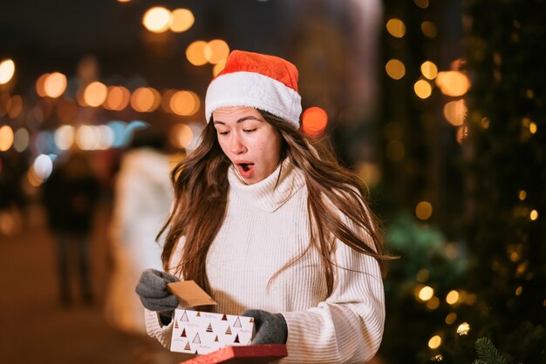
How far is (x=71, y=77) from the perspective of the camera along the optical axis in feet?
198

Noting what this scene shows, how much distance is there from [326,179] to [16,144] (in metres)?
40.0

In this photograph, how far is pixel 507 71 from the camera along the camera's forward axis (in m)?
4.87

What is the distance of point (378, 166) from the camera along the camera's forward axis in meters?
13.4

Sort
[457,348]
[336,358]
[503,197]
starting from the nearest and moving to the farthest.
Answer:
[336,358] → [457,348] → [503,197]

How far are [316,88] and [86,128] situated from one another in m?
26.5

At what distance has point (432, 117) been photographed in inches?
413

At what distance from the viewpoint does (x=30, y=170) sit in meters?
32.2

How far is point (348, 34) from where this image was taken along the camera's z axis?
40.2 metres

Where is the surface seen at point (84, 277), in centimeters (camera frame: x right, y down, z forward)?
(-285, 144, 1317)

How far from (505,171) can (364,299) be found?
87.9 inches

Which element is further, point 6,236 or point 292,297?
point 6,236

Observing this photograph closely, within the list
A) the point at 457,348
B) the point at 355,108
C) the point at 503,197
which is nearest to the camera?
the point at 457,348

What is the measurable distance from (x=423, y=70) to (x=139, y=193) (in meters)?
3.98

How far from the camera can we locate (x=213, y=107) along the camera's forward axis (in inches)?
127

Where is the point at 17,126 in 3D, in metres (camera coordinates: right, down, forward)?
(-12.89, -2.80, 44.03)

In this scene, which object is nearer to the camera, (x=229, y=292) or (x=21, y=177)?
(x=229, y=292)

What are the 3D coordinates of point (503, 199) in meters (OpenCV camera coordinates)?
(1.35, 0.10, 5.09)

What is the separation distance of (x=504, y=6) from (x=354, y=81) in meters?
35.2

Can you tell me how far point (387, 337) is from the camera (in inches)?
296

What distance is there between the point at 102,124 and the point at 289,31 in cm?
2172

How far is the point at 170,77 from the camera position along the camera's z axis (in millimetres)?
30188

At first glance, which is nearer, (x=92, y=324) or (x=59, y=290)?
(x=92, y=324)
